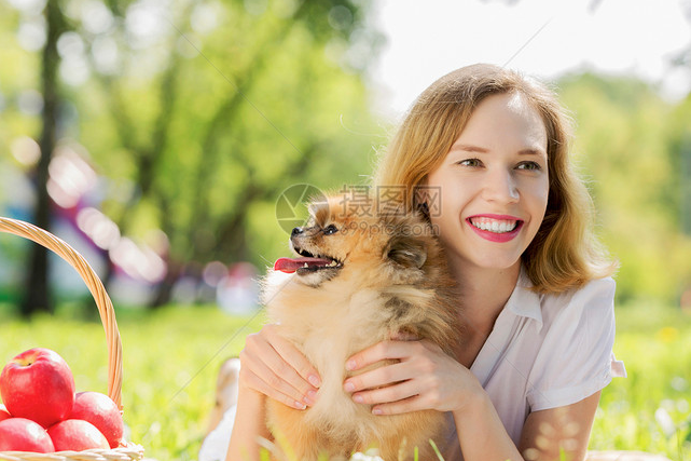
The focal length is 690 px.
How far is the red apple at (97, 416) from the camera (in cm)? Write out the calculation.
Endpoints: (74, 396), (123, 432)
Physical span ≈ 21.1 cm
Apparent span = √((123 − 74)² + (432 − 396)²) = 61 px
Distance from the camera = focal length × physical span ÷ apparent span = 690 × 21.1 ÷ 61 = 238.7 cm
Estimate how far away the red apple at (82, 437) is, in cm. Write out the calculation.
Endpoints: (49, 436), (104, 435)
Physical span ≈ 17.6 cm
Apparent span = √((104 − 49)² + (436 − 435)²) = 55 px
Distance from the camera = focal length × physical span ÷ apparent span = 690 × 17.6 ÷ 55 = 220.8 cm
